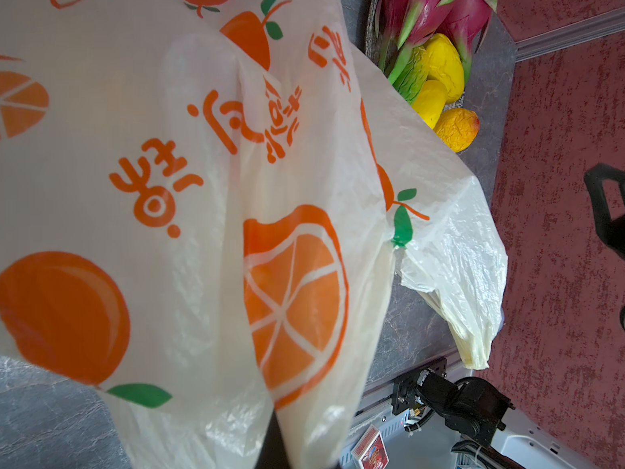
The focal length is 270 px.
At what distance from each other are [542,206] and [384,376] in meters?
0.57

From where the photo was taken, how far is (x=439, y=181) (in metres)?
0.16

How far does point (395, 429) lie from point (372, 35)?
2.141 ft

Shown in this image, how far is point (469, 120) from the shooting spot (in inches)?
17.26

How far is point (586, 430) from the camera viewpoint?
64.1 cm

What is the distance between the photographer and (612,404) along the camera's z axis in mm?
614

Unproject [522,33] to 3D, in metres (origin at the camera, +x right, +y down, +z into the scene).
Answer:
(0.519, -0.468, 0.702)

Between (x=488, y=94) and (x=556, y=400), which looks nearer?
(x=488, y=94)

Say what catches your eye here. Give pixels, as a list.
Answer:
- plastic bag (164,162)

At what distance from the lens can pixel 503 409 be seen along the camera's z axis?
0.47 meters

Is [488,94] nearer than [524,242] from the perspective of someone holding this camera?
Yes

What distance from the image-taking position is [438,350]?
25.39 inches

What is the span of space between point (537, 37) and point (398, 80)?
0.64 metres

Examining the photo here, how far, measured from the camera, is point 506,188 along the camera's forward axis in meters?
0.77

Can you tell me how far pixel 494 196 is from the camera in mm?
792

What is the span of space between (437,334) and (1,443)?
26.83 inches

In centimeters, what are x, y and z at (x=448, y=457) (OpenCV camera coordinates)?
(37.3, 58.0, 77.2)

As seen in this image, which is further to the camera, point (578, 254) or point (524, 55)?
point (524, 55)
